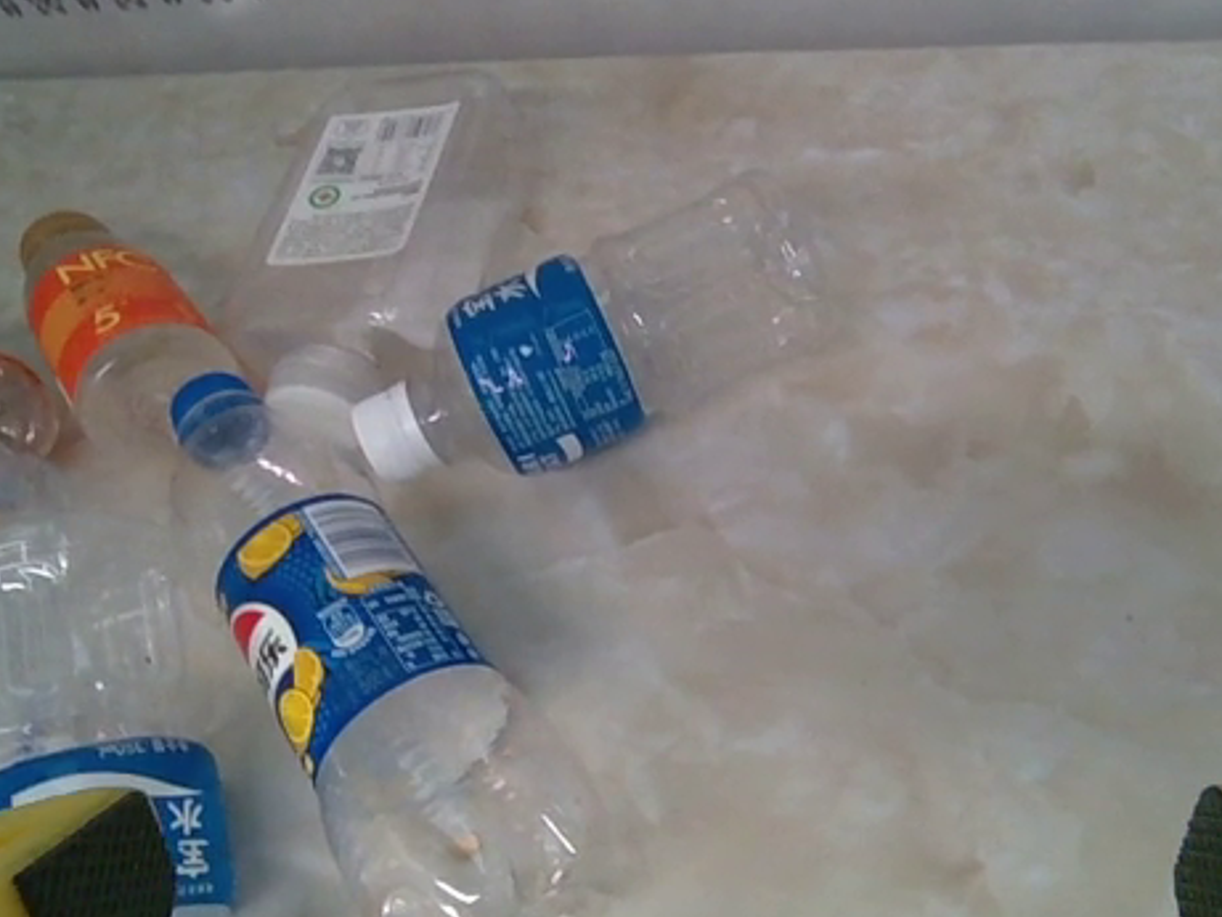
Query: Which way, right or left, would the orange-label bottle at (102, 290) travel in the picture if someone kicked it straight away from the blue-labelled bottle at (555, 361)?
Result: Left.
Query: Suppose the arm on whichever side of the frame is closer handles the orange-label bottle at (102, 290). Is that the left-side arm?
Result: Yes.
